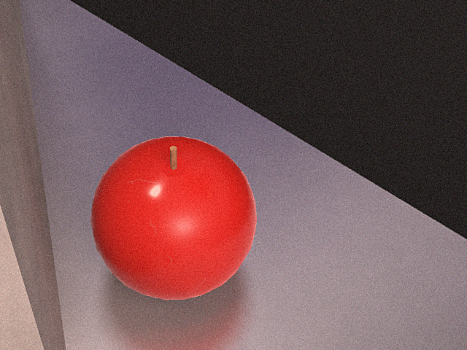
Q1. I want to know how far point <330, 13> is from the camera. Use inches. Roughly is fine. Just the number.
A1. 29

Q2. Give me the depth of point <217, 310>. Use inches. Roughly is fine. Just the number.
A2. 12

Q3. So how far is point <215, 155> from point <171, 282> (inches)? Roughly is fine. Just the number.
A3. 2

